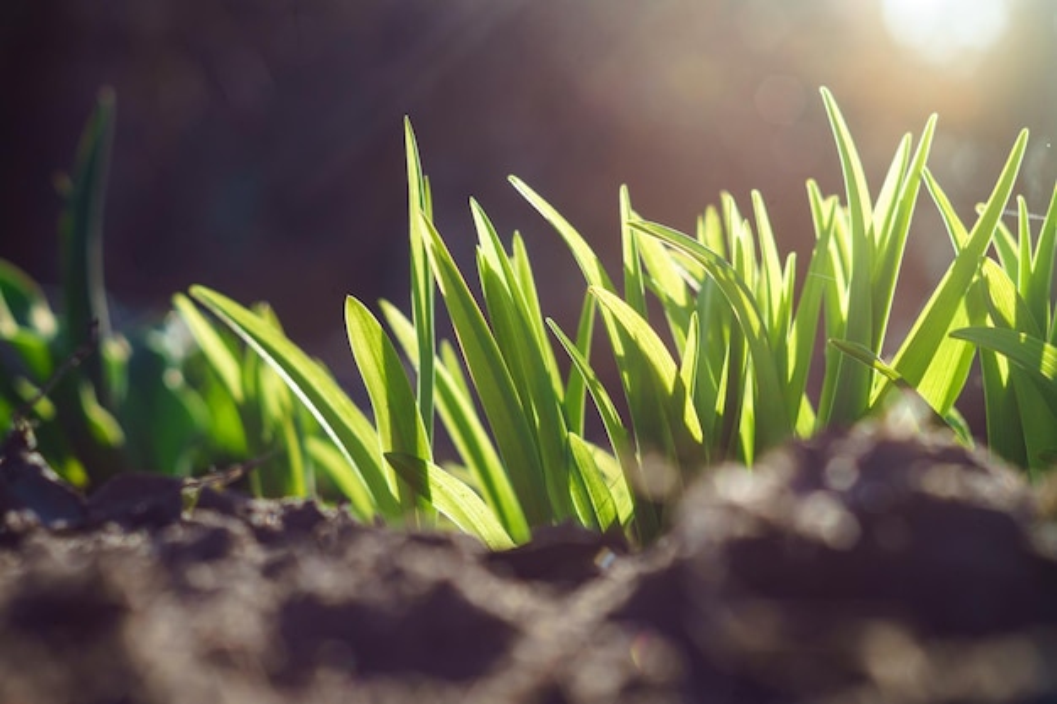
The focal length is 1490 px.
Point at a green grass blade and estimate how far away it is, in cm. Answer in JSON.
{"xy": [856, 274], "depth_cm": 51.0}
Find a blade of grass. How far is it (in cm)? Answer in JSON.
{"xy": [493, 385], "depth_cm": 51.9}
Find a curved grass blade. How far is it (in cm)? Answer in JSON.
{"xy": [421, 276], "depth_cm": 52.4}
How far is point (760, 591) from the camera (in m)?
0.330
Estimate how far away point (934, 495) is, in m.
0.337
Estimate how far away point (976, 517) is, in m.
0.335
